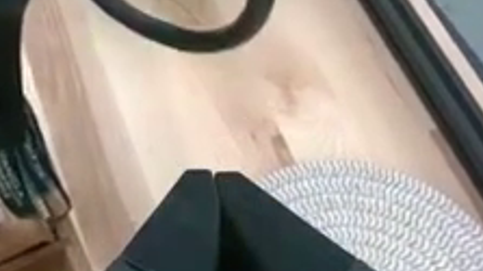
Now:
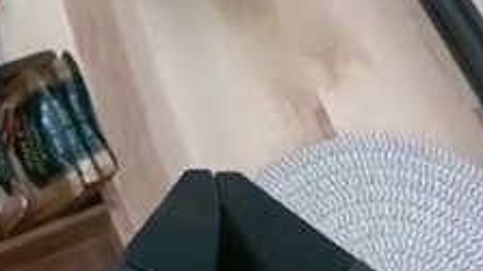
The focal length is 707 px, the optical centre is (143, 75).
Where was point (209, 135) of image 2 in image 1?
[167, 166]
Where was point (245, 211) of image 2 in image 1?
on the gripper
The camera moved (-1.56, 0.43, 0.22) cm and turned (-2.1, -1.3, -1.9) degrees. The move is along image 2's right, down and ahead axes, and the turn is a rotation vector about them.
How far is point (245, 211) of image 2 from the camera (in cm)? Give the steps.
Same point in image 1: it moves with the camera, so can't triangulate
Depth ≈ 9.0 cm
